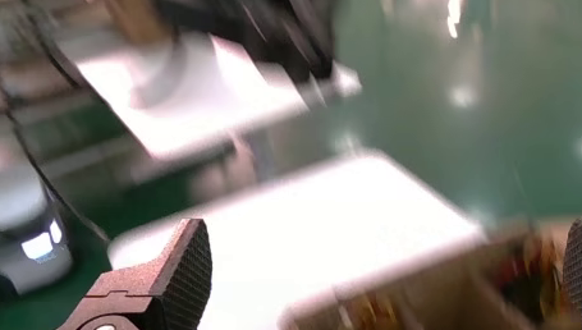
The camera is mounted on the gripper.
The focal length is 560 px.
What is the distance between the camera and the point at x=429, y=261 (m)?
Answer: around 0.490 m
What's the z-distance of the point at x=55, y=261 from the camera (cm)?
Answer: around 196.7 cm
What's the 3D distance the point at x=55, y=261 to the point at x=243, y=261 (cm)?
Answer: around 127.8 cm
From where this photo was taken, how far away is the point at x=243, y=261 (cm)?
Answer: around 92.5 cm
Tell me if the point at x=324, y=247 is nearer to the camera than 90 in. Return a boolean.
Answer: true
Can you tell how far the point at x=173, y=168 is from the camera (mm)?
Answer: around 2542 mm
